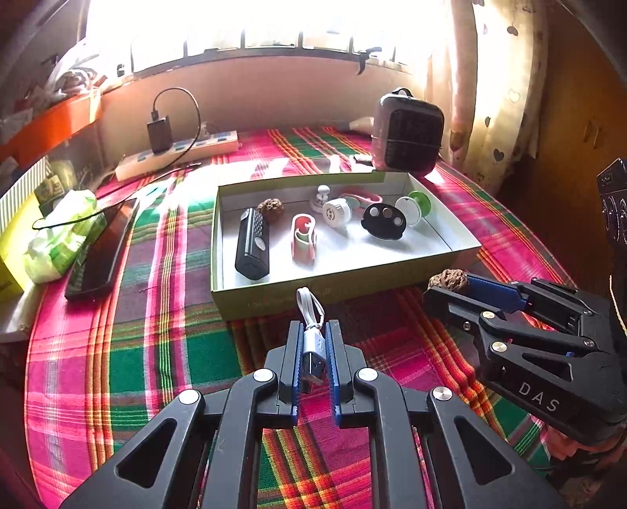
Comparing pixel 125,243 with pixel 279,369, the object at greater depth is pixel 125,243.
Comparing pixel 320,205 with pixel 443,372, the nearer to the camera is pixel 443,372.
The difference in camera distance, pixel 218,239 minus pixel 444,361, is 4.8 centimetres.
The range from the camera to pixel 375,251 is 23.1 centimetres.
